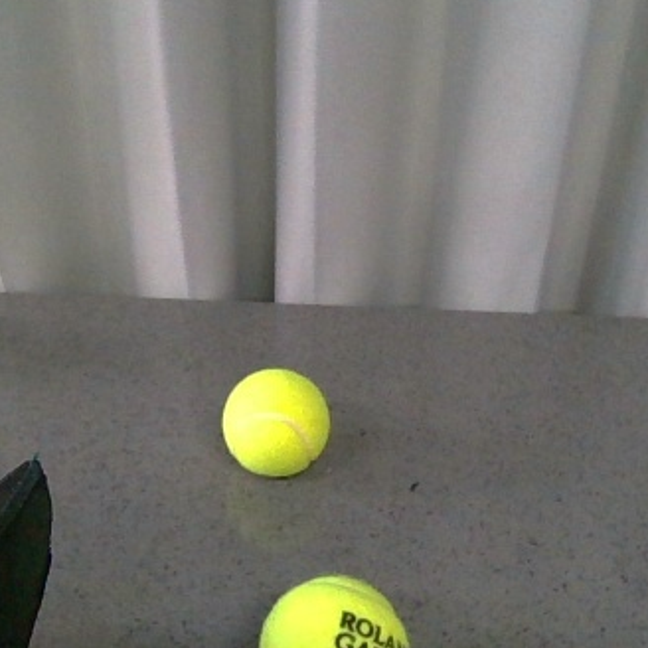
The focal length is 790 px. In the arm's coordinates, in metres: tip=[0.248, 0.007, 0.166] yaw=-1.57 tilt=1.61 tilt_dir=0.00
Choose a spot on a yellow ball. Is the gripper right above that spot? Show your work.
Yellow ball: at (332, 637)
Spot straight below the gripper: below the picture
Offset right in the picture ≈ 0.001 m
Offset up in the picture ≈ 0.148 m
Picture right, in the arm's axes = (cos(yaw), sin(yaw)) = (cos(-1.57), sin(-1.57)) = (0.001, -1.000)
Picture up, in the arm's axes = (-sin(yaw), cos(yaw)) = (1.000, 0.001)
Move = offset right * picture right + offset up * picture up = 0.001 * (0.001, -1.000) + 0.148 * (1.000, 0.001) = (0.148, -0.001) m
Target = tip + move = (0.248, 0.007) + (0.148, -0.001) = (0.396, 0.006) m
Distance to move = sqrt(0.148^2 + (-0.001)^2) = 0.148 m
Lined up (within 0.02 m)? 0.148 >= 0.02, so no
